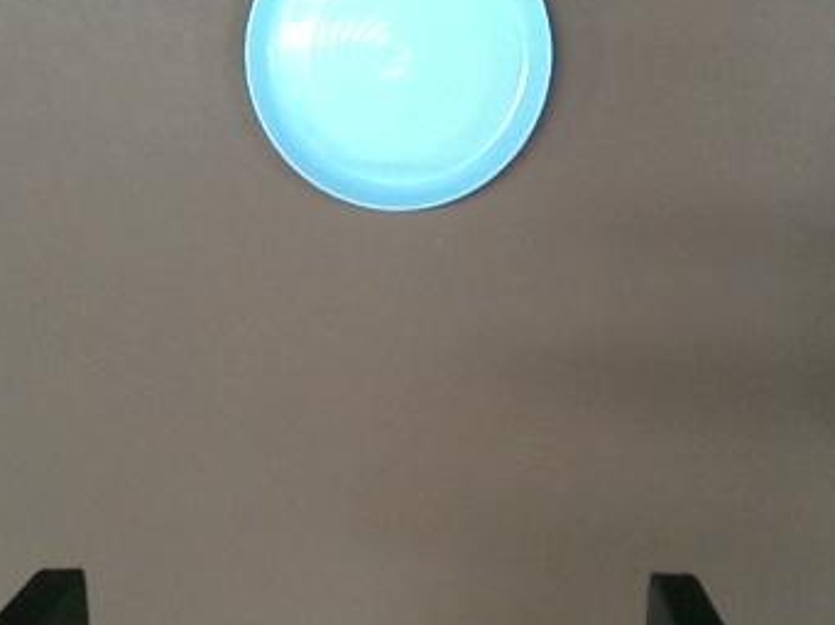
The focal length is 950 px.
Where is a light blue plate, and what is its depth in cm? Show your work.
Pixel: (400, 50)
Endpoints: (246, 53), (549, 53)
Size in pixels = 549 − 246 = 303 px
Physical size ≈ 18.4 cm
Depth = focal length × physical size / size in pixels = 950 × 18.4 / 303 = 57.7 cm
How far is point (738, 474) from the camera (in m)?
0.622
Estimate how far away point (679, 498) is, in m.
0.627
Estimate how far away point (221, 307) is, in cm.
62.1
